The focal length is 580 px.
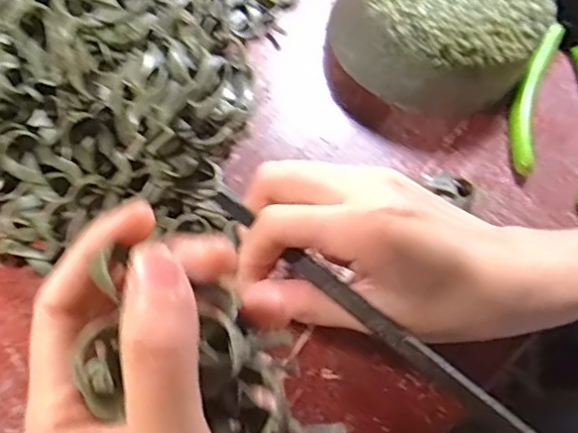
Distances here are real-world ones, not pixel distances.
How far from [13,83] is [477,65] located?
0.235 metres

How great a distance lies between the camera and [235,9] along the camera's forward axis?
33.6 centimetres

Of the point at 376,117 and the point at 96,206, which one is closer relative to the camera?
the point at 96,206

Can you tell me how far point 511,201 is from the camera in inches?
13.49

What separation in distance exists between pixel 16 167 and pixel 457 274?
7.80 inches

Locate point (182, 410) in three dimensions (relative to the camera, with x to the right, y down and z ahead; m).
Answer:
(-0.026, 0.046, 0.139)

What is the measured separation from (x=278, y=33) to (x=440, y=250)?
179 millimetres

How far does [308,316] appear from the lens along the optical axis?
253 millimetres

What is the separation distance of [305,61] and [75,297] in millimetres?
230

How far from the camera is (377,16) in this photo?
0.322m

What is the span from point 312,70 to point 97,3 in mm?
130

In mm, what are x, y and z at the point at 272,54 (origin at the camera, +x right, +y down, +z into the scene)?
(-12, -96, 348)

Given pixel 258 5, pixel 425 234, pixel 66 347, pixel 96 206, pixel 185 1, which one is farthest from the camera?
pixel 258 5

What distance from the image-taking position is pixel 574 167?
0.357m

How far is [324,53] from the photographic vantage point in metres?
0.353

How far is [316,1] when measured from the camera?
369 mm

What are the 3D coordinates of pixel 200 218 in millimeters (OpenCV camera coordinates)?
(-44, 1, 280)

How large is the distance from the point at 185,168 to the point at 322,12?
0.500 feet

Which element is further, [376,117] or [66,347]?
[376,117]

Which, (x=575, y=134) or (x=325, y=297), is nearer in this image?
(x=325, y=297)

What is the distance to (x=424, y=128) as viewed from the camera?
0.348 meters

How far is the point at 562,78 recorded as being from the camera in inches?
15.16

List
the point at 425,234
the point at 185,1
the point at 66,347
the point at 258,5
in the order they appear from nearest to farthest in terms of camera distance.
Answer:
1. the point at 66,347
2. the point at 425,234
3. the point at 185,1
4. the point at 258,5
